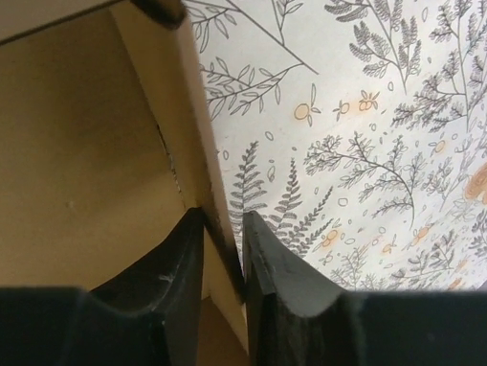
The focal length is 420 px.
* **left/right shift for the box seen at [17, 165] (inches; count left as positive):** 2.6
